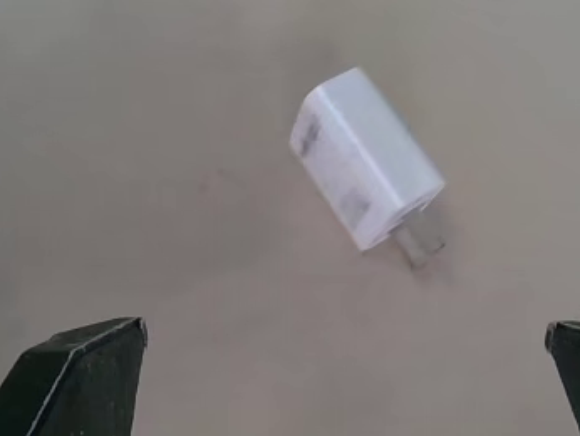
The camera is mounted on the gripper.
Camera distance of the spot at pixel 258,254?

8.3 inches.

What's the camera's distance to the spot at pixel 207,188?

8.5 inches.

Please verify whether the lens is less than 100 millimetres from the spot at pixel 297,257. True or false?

False.

